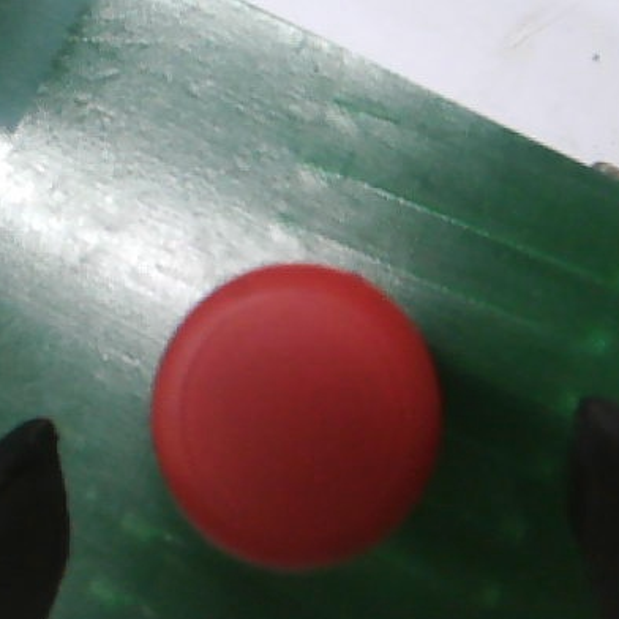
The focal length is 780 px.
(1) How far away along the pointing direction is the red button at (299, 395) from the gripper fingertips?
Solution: Approximately 0.6 centimeters.
